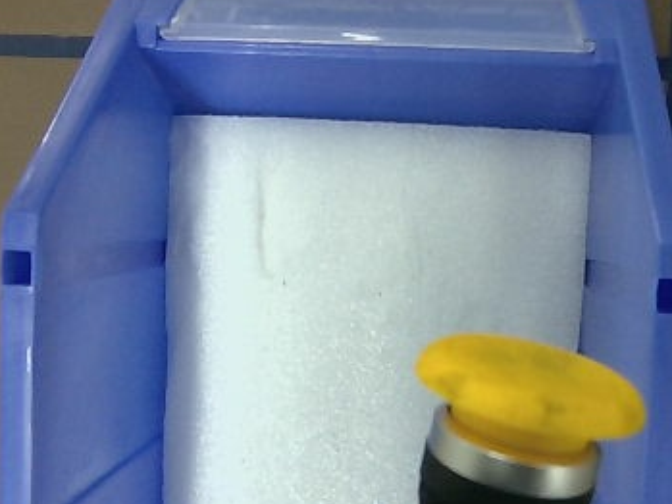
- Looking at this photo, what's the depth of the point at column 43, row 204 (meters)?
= 0.273
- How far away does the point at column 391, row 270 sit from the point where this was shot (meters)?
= 0.364
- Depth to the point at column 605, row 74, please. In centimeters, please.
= 32.1
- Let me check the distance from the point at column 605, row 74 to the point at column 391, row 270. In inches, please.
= 4.5
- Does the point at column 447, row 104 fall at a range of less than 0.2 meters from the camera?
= no
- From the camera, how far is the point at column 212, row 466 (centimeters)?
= 37.5
